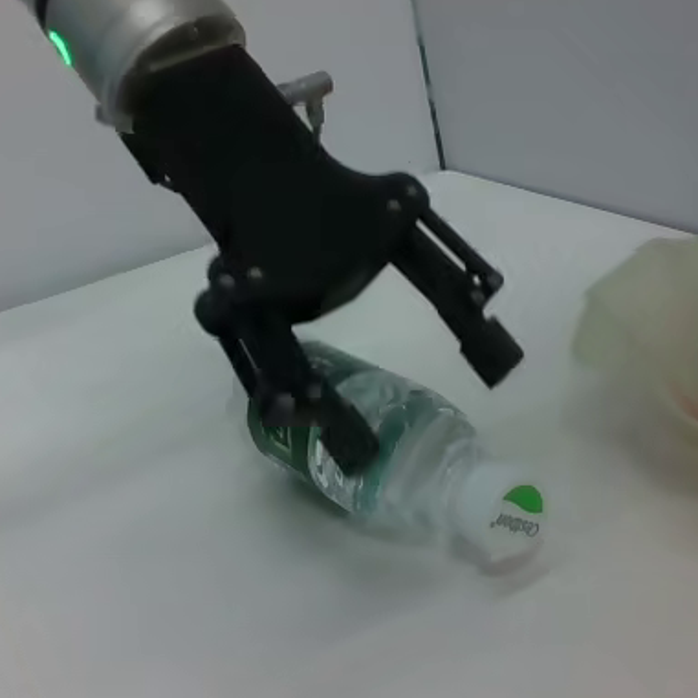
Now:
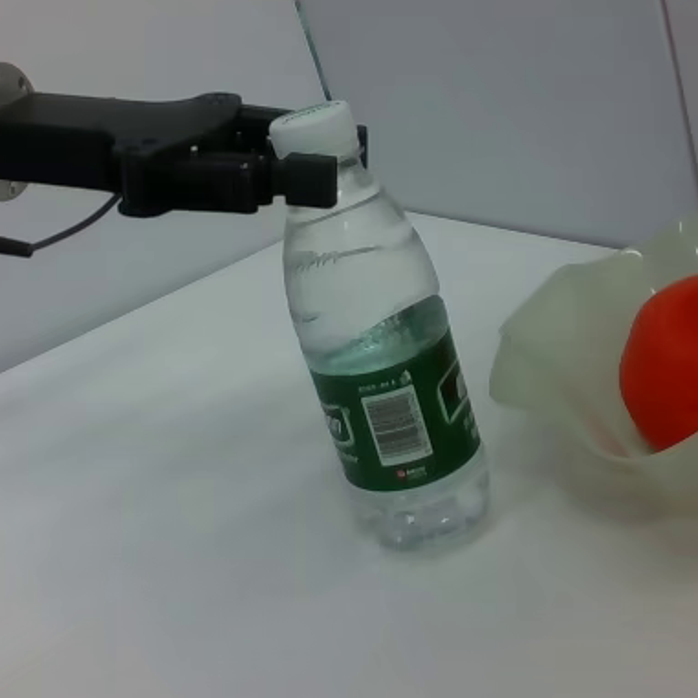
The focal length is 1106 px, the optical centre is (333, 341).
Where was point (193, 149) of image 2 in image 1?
moved
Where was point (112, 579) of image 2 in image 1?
[175, 490]
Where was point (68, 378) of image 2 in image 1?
[138, 301]
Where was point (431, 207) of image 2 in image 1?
[514, 179]
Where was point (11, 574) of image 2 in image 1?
[75, 475]
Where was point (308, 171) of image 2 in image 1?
moved
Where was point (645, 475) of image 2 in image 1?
out of view
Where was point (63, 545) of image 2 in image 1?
[127, 453]
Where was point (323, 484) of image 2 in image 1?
hidden
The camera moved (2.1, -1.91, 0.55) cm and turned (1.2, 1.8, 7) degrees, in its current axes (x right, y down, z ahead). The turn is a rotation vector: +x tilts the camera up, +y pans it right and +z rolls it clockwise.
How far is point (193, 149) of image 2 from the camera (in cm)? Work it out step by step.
In image 1: it moved, so can't triangulate
Estimated depth: about 39.9 cm
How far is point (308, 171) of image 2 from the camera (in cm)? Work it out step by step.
In image 1: it moved, so can't triangulate
Estimated depth: about 39.4 cm
